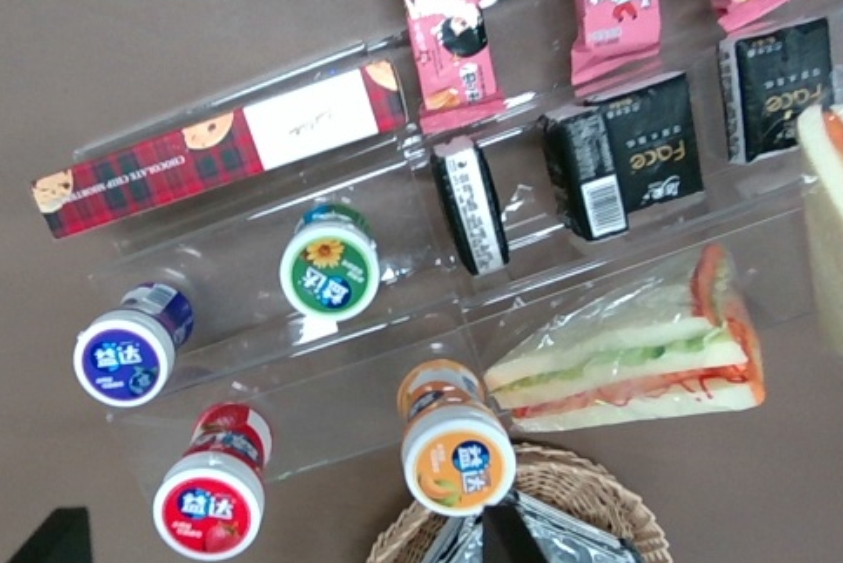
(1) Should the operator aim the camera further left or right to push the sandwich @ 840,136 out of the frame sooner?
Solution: Left.
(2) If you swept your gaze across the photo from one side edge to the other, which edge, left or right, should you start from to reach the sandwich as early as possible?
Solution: Right.
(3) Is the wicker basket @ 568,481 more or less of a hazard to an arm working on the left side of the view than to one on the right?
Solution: Less.
